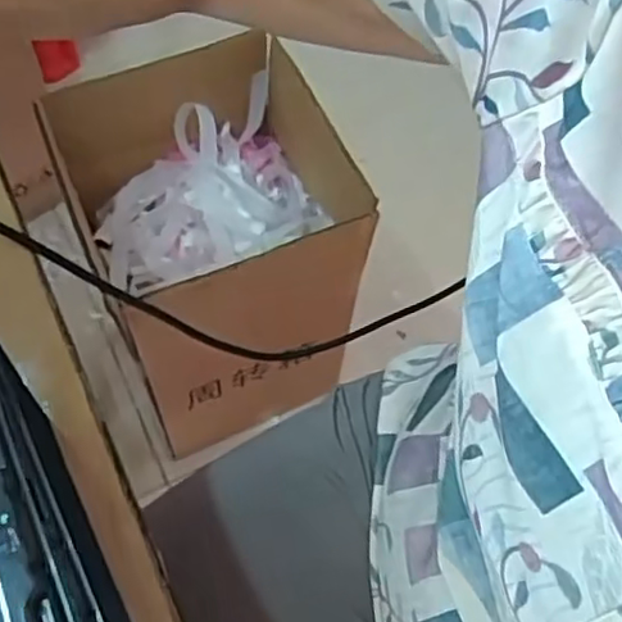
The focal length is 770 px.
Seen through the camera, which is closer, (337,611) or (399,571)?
(399,571)

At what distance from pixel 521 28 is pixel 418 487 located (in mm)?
273

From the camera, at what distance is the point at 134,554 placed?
1.115 ft

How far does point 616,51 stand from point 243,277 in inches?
20.13

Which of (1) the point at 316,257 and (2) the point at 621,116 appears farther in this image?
(1) the point at 316,257

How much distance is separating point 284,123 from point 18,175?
1.639 ft

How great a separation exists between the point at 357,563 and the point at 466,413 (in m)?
0.214

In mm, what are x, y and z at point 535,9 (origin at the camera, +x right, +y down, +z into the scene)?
(76, -102, 255)

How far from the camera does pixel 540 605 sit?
0.955ft

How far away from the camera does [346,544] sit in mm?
487

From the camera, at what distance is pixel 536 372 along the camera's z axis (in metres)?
0.278

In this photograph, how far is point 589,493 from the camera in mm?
272

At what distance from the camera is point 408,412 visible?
1.676 ft

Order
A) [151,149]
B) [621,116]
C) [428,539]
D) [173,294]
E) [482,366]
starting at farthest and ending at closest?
[151,149] > [173,294] > [428,539] > [482,366] > [621,116]

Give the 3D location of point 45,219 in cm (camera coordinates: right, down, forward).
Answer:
(-43.5, -15.0, 125.5)

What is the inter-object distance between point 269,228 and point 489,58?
59.7 centimetres

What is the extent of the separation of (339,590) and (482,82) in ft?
1.092

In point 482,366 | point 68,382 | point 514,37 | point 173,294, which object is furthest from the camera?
point 173,294

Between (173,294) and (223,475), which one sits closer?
(223,475)

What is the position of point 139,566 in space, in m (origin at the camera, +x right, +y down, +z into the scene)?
(-0.074, 0.110, 0.338)

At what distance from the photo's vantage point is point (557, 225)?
25.6 centimetres

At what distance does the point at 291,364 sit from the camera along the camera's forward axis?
101.2 centimetres

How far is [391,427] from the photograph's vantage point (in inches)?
19.94
